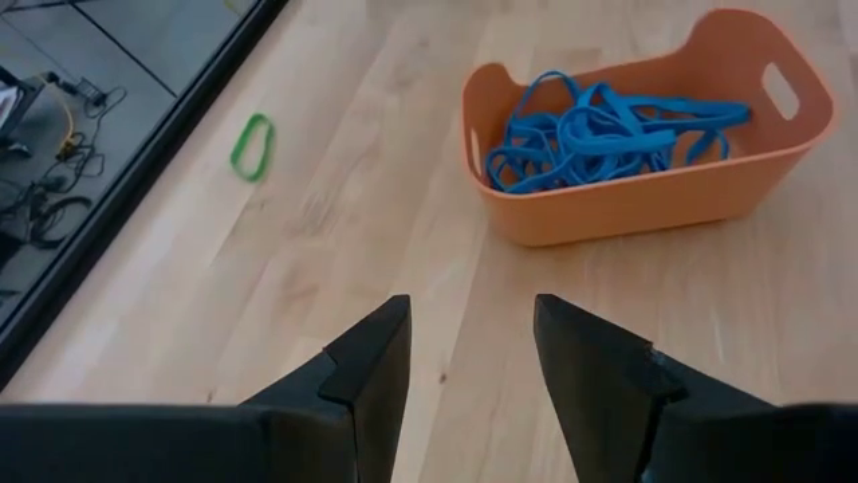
Question: how much the gripper must go left-right, up-down and front-back for touching the orange basket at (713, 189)?
Answer: 0.111 m right, 0.014 m up and 0.088 m forward.

